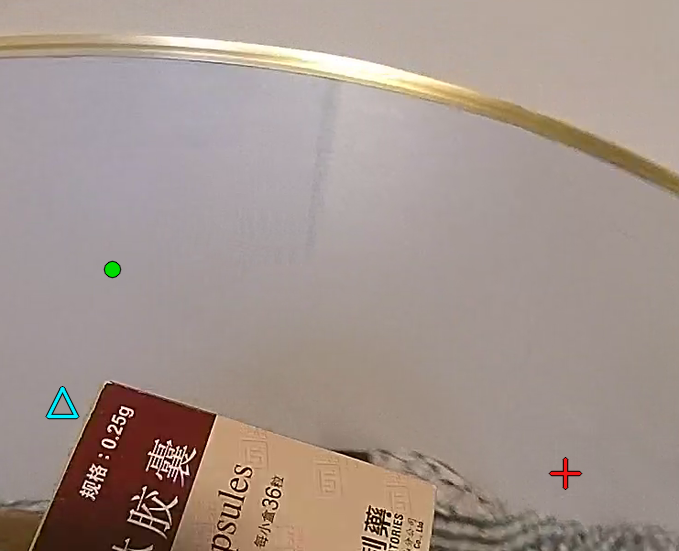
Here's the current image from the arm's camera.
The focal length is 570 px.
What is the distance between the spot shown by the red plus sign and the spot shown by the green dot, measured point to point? Estimated: 563 millimetres.
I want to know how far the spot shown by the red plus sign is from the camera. Its depth is about 628 millimetres.
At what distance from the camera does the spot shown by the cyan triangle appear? Looks like 493 millimetres.
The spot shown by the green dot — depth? 495 millimetres or so.
